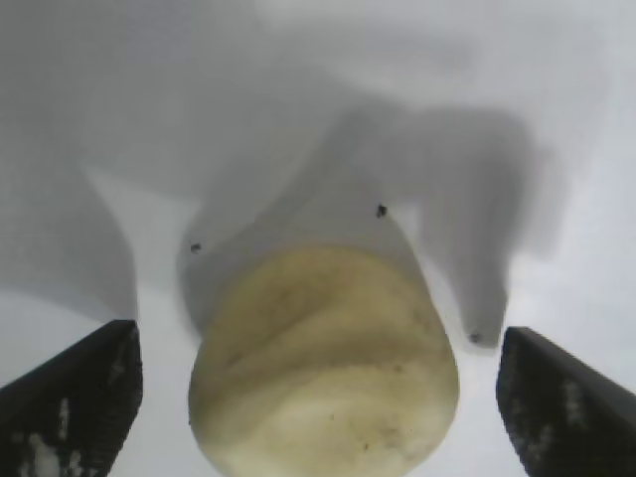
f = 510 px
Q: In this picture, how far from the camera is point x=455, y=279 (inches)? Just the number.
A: 5.0
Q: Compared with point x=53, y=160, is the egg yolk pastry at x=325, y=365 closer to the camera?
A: Yes
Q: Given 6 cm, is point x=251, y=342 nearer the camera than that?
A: No
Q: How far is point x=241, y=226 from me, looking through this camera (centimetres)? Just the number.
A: 12.5
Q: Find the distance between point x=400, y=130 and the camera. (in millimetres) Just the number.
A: 114
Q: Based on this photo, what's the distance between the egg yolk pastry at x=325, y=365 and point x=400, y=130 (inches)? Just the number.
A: 2.1
